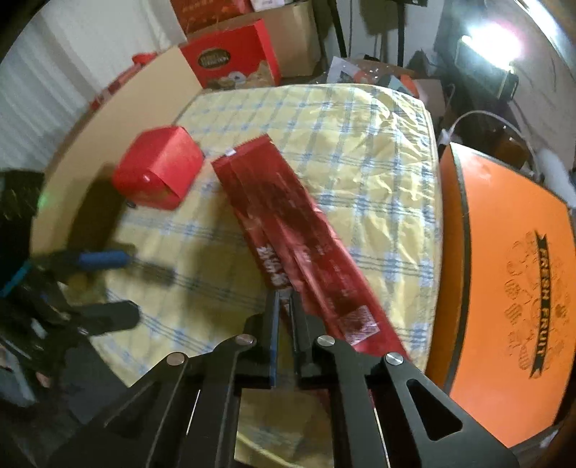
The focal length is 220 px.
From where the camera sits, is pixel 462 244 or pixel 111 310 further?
pixel 462 244

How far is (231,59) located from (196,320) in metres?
0.675

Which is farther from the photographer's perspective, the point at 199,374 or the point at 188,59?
the point at 188,59

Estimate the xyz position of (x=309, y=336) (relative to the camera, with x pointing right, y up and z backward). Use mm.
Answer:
(11, -40, -84)

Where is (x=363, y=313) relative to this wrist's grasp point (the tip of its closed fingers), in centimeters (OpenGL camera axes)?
(5.0, -1.1, 0.0)

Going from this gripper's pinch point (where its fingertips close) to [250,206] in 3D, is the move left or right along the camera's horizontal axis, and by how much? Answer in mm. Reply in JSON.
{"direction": "left", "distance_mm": 27}

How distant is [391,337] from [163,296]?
0.604ft

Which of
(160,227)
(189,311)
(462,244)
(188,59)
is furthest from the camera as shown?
(188,59)

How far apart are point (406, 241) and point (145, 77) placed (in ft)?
1.238

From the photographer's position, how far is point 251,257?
172 millimetres

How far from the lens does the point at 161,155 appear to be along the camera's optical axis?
168 mm

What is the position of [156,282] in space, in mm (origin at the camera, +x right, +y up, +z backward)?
(-119, -41, -182)

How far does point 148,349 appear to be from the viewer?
0.155 meters

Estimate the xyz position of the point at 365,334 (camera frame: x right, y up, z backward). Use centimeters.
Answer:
(5.2, -6.0, -12.4)

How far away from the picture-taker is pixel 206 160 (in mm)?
230

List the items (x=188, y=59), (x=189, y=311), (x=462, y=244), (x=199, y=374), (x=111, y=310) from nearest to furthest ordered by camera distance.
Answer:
(x=199, y=374) → (x=111, y=310) → (x=462, y=244) → (x=189, y=311) → (x=188, y=59)

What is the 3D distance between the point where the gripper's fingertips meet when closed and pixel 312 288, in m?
0.023

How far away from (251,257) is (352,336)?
9.5cm

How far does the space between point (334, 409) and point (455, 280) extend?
0.435 feet

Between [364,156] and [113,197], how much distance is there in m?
0.306

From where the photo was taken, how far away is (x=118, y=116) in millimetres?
196

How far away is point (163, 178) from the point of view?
0.571 ft

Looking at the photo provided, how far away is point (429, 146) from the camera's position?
6.95 inches

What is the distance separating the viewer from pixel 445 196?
0.157m

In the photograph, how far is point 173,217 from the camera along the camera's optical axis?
0.208 metres

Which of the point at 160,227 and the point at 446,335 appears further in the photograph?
the point at 160,227

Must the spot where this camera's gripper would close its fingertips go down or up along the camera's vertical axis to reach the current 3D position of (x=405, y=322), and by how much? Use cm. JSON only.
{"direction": "down", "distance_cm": 2.0}
